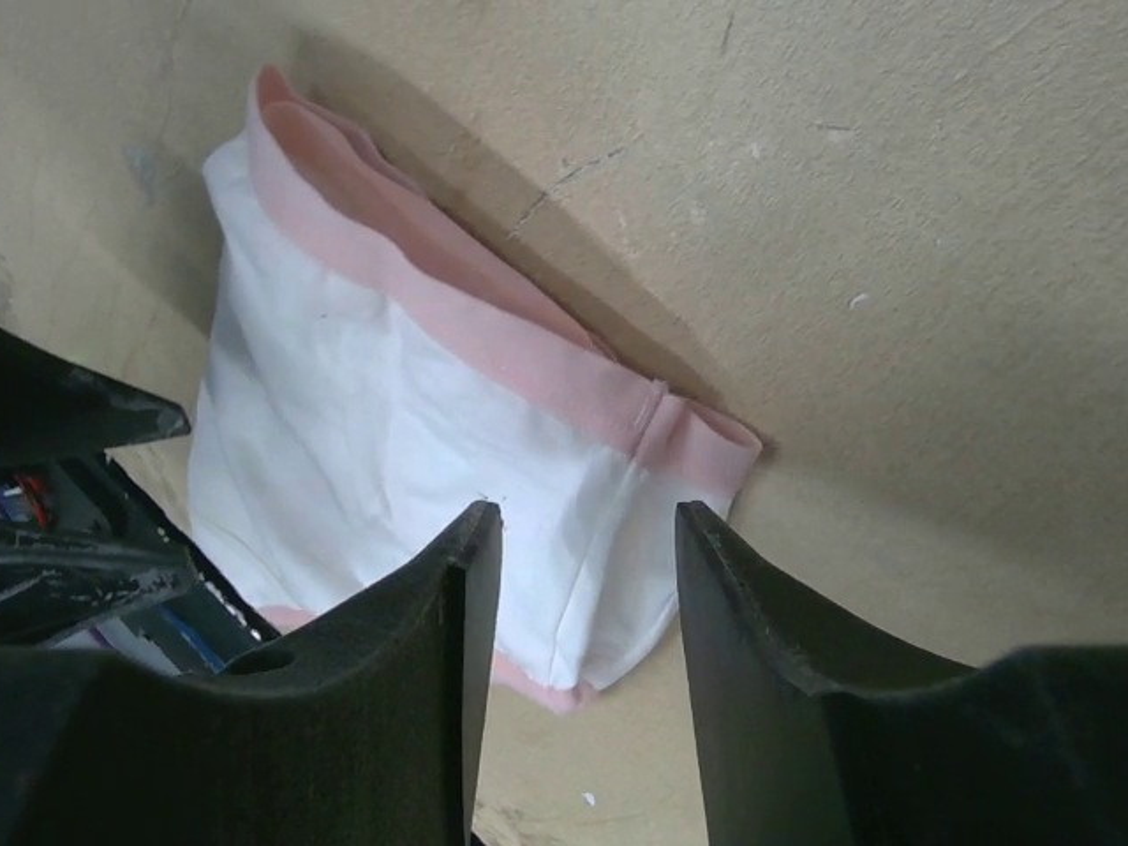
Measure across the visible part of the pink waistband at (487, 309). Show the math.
Actual span: about 13.0 cm
Endpoints: (247, 124), (728, 496)
Apparent span = sqrt((728 - 247)^2 + (496 - 124)^2) = 608 px
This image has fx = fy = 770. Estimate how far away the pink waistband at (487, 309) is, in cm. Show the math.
Depth = focal length * actual span / apparent span = 770 * 13.0 / 608 = 16.5 cm
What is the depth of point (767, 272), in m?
0.141
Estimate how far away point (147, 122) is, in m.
0.225
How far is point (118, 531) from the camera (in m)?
0.381
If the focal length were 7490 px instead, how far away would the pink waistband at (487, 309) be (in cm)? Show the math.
Depth = focal length * actual span / apparent span = 7490 * 13.0 / 608 = 160.1 cm
